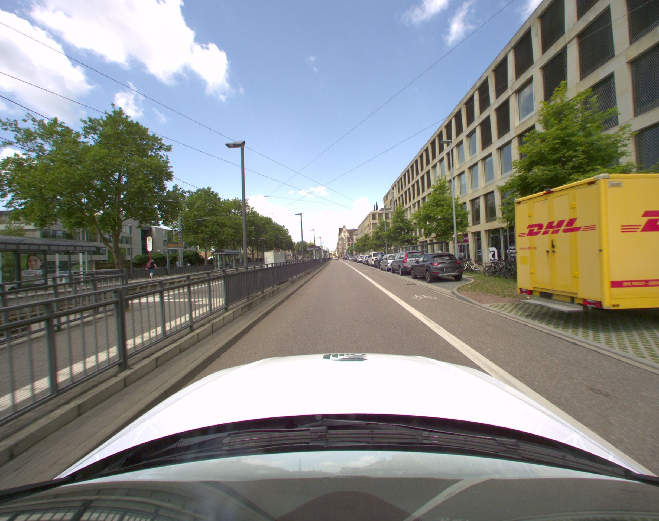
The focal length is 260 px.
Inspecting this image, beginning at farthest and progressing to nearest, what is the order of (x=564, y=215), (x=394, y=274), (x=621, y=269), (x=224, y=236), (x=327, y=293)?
(x=224, y=236)
(x=394, y=274)
(x=327, y=293)
(x=564, y=215)
(x=621, y=269)

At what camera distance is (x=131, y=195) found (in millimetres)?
28420

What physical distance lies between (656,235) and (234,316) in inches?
323

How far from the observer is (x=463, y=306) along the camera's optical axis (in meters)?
7.13

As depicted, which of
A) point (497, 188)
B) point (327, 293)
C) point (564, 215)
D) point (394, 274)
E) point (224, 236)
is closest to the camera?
point (564, 215)

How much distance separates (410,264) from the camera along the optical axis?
18125mm

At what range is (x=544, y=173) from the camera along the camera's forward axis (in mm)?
9260

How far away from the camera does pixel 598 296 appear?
448 centimetres

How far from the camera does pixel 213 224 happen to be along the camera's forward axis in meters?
53.4

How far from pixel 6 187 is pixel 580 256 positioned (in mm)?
42585

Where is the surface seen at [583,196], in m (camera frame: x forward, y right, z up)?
(4.65, 4.72, 1.17)

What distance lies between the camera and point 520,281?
20.7 feet

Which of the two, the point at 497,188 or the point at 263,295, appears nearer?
the point at 263,295

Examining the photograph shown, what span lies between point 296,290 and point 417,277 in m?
8.69

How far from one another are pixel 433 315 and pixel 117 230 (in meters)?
39.6

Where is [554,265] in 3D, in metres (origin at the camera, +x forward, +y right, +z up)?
(5.34, 4.75, -0.11)

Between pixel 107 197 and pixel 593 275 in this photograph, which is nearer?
pixel 593 275

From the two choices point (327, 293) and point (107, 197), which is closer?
point (327, 293)

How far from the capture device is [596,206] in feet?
14.5

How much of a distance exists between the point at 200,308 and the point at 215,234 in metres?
48.6

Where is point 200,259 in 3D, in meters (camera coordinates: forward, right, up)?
(71.41, -34.15, 0.19)

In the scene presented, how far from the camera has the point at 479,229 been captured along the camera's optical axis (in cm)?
2788

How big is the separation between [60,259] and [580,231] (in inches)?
995
